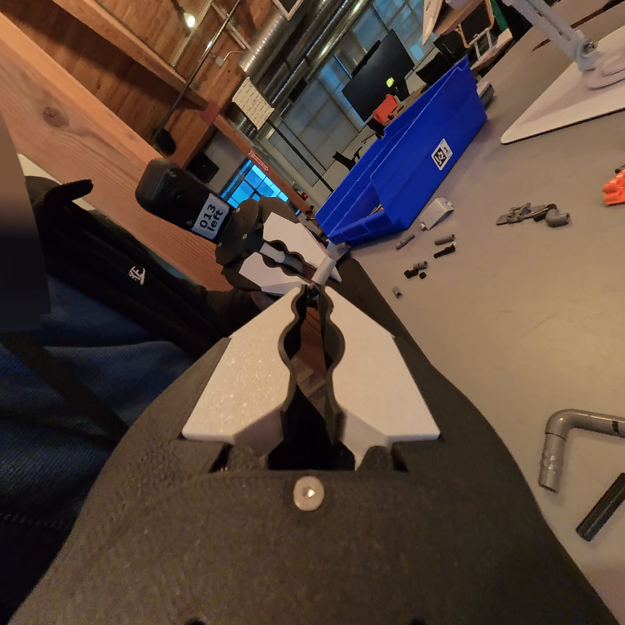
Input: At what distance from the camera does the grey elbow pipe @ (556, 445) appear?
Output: Approximately 12.9 centimetres.
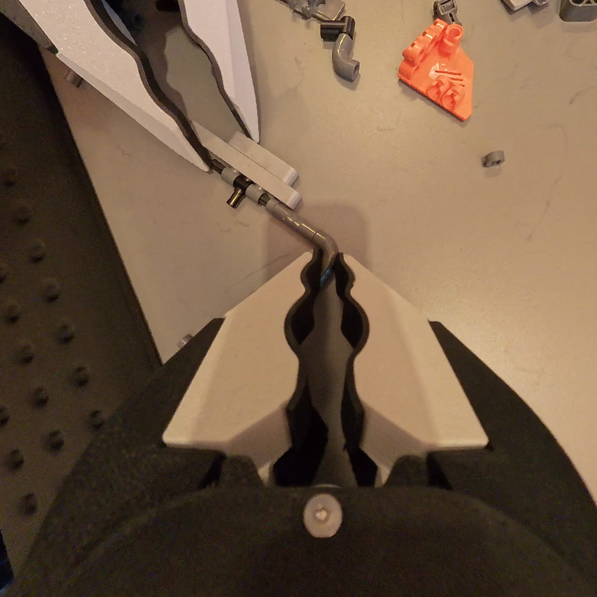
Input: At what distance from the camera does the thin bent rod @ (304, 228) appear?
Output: Approximately 15.5 centimetres.
